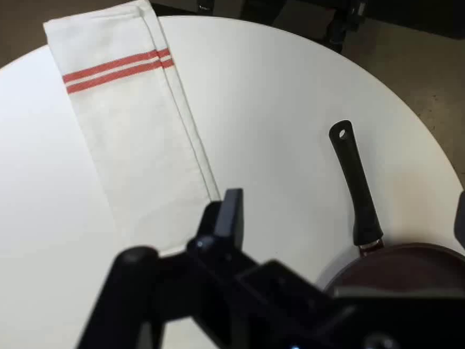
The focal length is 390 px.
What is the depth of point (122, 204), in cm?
51.9
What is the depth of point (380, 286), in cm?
55.9
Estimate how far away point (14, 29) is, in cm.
124.2
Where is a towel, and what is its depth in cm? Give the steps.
Position in the image: (110, 50)
Edge pixels: (86, 144), (188, 106)
Size in the image = sqrt((188 - 86)**2 + (144 - 106)**2) = 109 px
True size ~ 13.9 cm
Distance from the camera = focal length * true size / size in the image = 390 * 13.9 / 109 = 49.7 cm
